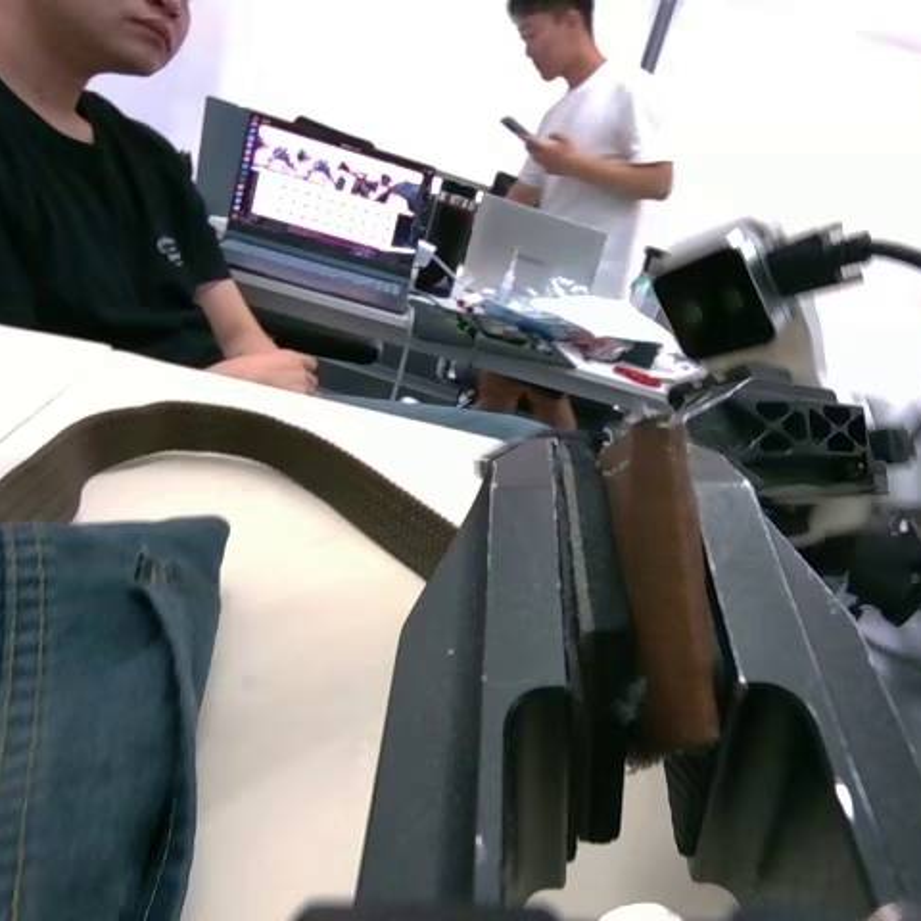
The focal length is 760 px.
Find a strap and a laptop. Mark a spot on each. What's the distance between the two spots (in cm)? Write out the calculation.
Strap: pixel (43, 488), depth ≈ 32.1 cm
Laptop: pixel (329, 212), depth ≈ 136.8 cm
Difference in the image plane ≈ 49.4 cm
Depth difference = 136.8 - 32.1 = 104.7 cm
Straight-line distance = sqrt(difference in the image plane^2 + depth difference^2) = sqrt(49.4^2 + 104.7^2) = 115.8 cm
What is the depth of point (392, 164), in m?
1.368
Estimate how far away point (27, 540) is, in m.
0.251
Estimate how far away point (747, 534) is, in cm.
7.2
